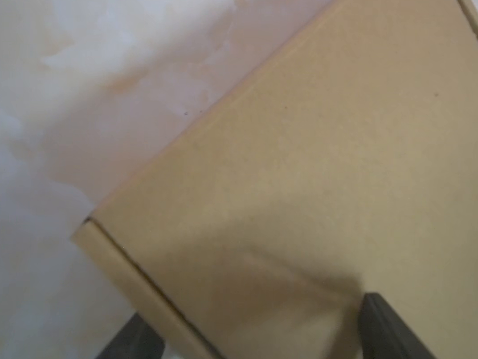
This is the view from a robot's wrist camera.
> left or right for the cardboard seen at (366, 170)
right
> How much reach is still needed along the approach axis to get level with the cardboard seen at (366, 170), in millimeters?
19 millimeters
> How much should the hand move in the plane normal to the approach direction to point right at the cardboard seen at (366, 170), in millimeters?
right by 33 millimeters / up by 36 millimeters
